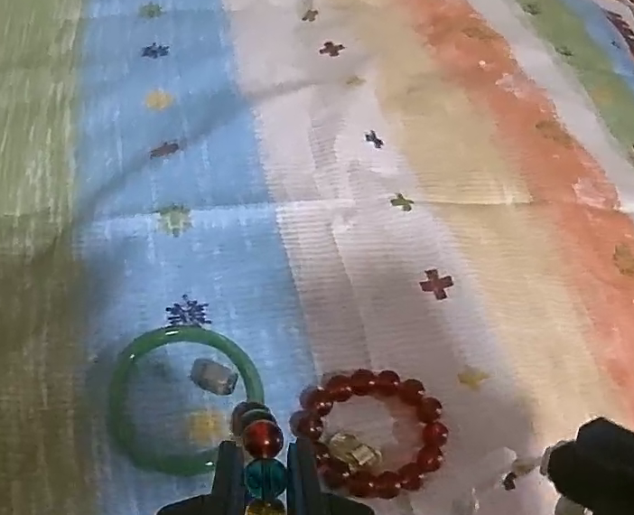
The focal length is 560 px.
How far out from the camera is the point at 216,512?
8.8cm

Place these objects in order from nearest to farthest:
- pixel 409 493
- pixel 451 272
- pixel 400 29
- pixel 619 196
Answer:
pixel 409 493
pixel 451 272
pixel 619 196
pixel 400 29

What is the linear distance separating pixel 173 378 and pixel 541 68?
49.7cm

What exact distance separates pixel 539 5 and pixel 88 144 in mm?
604

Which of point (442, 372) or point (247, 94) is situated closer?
point (442, 372)

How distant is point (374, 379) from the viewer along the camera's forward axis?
0.896 ft

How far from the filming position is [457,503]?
24.8 cm

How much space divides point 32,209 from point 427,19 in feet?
1.395

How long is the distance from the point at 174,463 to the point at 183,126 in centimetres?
21.8

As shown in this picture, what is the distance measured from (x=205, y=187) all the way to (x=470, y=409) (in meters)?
0.196

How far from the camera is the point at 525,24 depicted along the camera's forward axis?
0.594m

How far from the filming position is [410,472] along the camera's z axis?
0.822 feet

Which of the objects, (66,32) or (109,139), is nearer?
(109,139)

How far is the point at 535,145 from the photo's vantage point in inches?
17.34

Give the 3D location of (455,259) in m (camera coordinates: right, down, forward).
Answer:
(0.086, 0.000, 0.337)

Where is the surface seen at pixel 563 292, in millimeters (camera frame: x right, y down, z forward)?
(166, 19, 349)

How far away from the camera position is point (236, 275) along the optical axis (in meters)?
0.295

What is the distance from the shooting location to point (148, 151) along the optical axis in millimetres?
333

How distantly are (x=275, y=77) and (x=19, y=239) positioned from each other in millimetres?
221

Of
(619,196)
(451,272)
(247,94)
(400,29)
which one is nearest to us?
(451,272)

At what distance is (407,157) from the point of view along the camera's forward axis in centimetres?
38.0

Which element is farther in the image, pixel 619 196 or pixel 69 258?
pixel 619 196

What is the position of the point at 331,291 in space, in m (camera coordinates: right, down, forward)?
(0.008, 0.018, 0.302)
